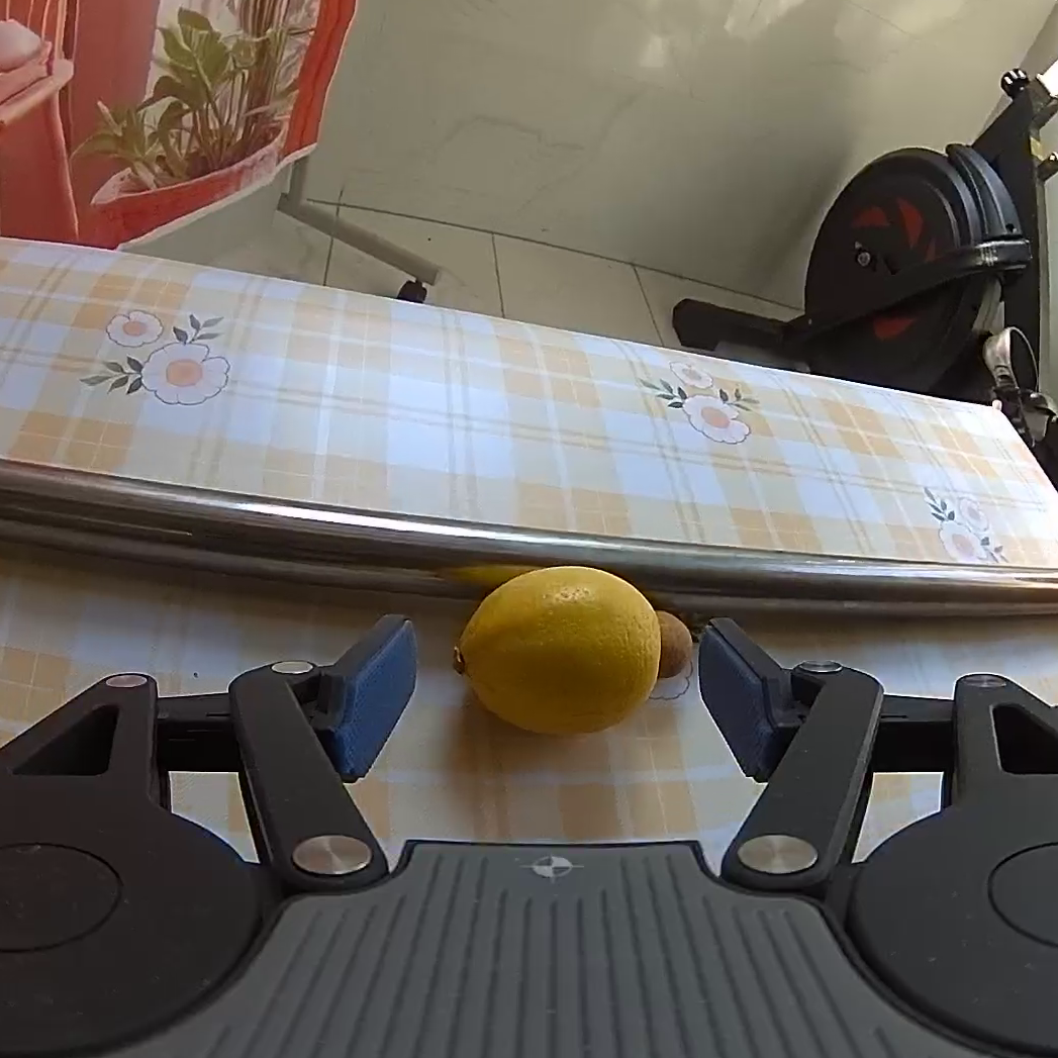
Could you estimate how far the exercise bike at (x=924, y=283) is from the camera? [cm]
105.8 centimeters
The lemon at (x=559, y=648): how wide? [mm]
62 millimeters
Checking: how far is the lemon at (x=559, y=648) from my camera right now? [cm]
21.4 centimeters
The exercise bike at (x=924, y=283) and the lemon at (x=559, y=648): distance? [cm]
107.1 centimeters
